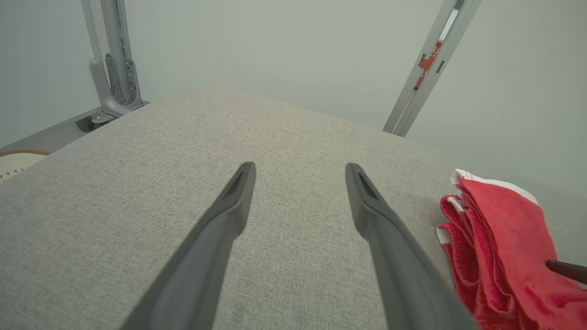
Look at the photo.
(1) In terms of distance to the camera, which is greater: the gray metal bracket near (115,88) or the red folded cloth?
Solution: The gray metal bracket.
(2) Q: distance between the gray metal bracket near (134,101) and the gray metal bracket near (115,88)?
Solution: 7.9 cm.
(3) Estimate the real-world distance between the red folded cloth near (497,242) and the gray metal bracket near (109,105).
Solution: 107.6 cm.
